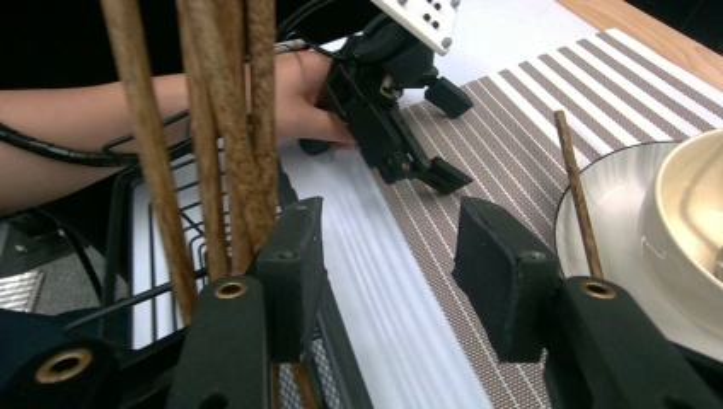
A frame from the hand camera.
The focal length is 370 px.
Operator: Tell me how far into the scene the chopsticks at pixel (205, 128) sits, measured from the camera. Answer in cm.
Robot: 10.2 centimetres.
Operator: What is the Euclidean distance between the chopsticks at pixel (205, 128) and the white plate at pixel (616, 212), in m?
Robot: 0.274 metres.
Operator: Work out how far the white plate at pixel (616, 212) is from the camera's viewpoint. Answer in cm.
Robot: 25.9 centimetres.
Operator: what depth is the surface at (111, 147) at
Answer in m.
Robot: 0.276 metres.
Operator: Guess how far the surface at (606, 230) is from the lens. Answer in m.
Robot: 0.253 metres.
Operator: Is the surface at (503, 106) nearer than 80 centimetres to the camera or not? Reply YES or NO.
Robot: YES.
